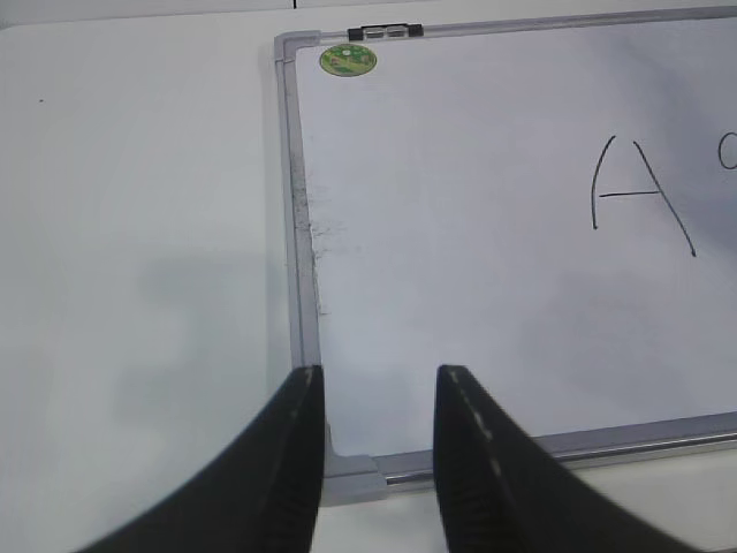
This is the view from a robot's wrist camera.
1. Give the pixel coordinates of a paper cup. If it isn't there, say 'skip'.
skip
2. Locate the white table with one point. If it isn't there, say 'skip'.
139,230
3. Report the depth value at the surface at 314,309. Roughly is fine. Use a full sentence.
The surface at 314,309 sits 35 centimeters from the camera.
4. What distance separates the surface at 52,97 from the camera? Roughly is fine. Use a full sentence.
The z-distance from the camera to the surface at 52,97 is 48 centimeters.
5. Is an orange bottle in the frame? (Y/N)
N
